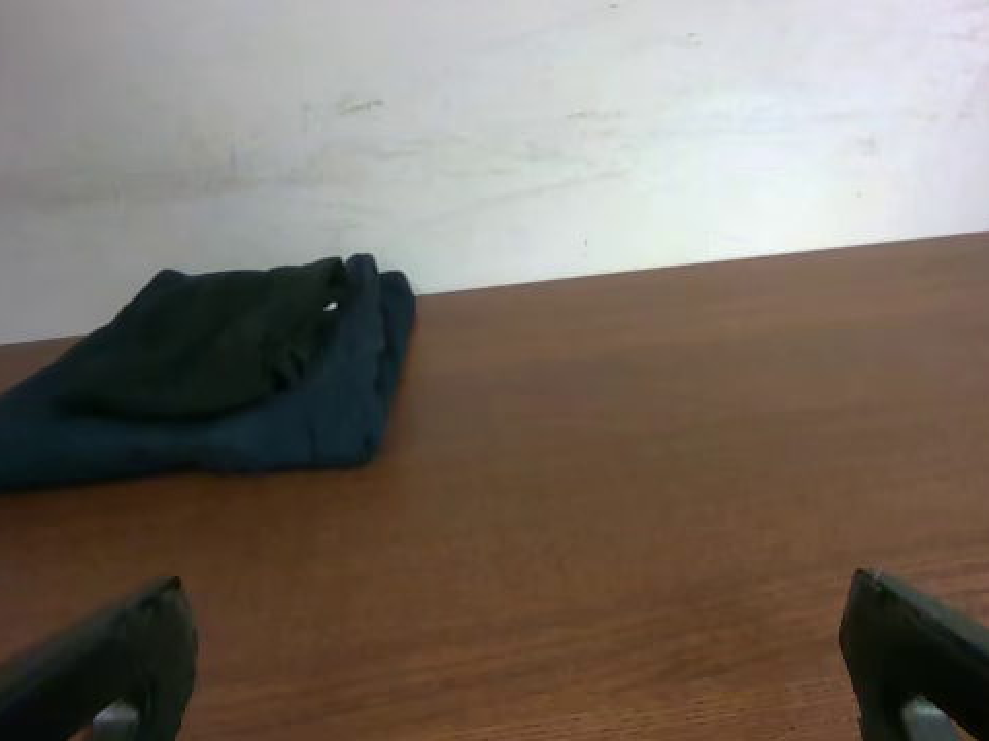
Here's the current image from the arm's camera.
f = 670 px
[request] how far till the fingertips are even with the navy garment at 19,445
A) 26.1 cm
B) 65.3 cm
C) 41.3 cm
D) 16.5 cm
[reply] A
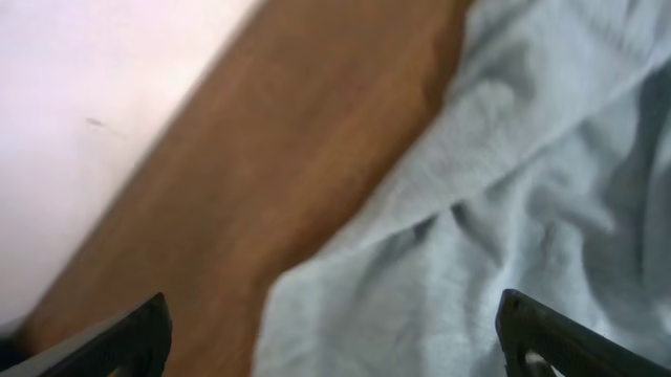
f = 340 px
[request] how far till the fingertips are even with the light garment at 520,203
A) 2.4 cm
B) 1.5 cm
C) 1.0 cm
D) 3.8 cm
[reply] D
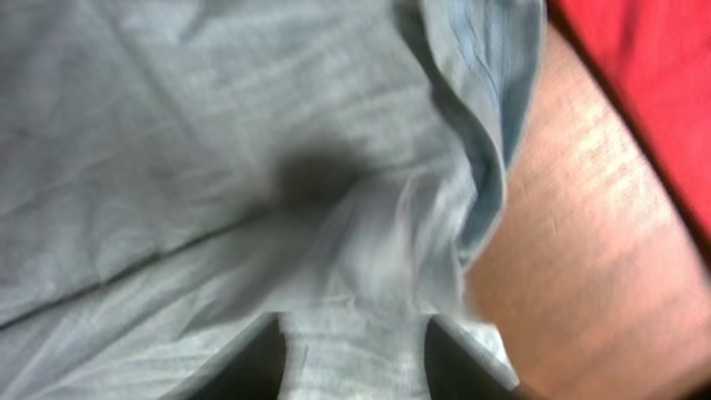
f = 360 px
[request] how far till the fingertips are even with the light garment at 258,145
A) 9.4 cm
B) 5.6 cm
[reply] A
